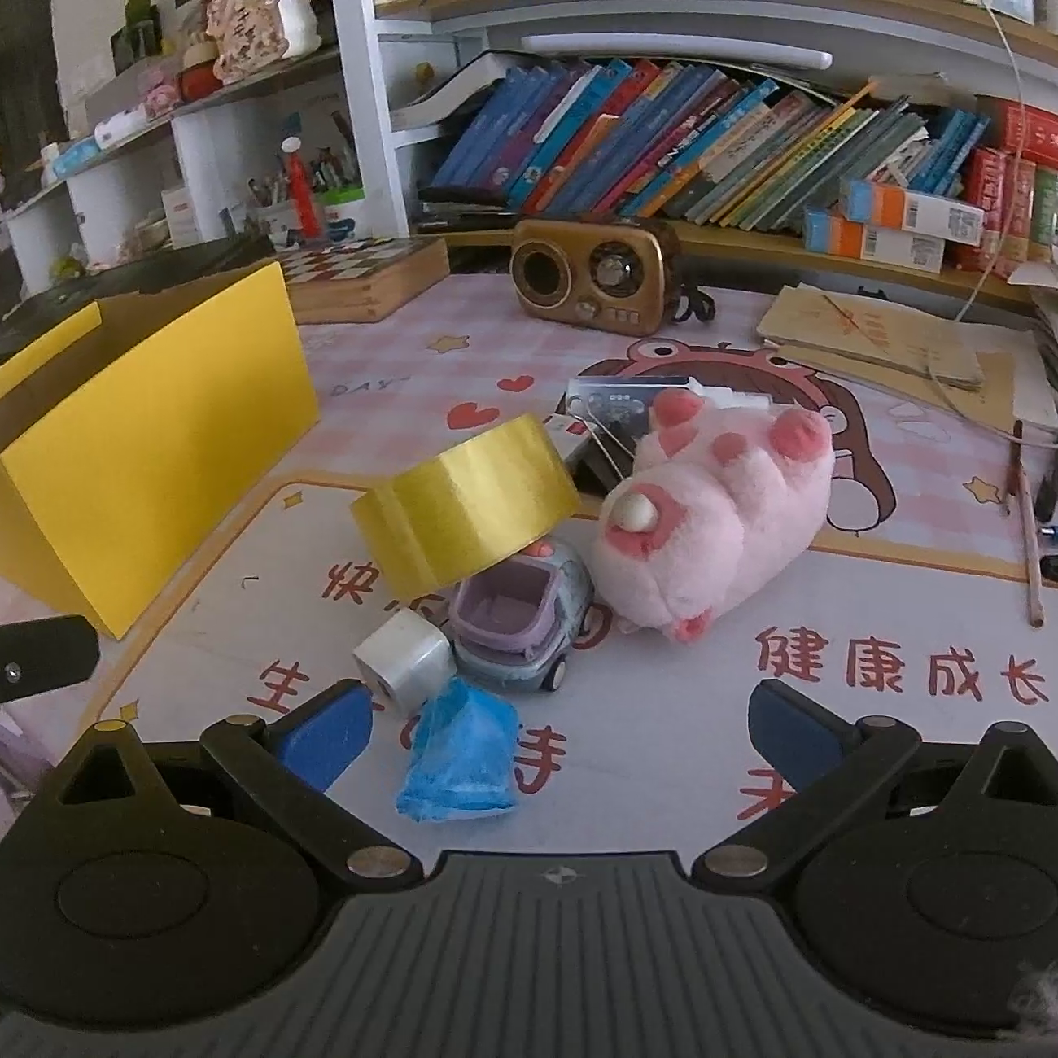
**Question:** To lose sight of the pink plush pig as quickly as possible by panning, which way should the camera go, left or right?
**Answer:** left

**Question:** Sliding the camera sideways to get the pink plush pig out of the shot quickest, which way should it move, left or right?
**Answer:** left

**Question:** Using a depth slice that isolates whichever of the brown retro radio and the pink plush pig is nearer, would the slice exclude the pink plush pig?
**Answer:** no

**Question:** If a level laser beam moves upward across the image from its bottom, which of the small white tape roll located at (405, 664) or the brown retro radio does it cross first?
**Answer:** the small white tape roll

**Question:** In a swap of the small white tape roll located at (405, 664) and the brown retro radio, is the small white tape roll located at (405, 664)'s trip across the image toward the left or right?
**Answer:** right

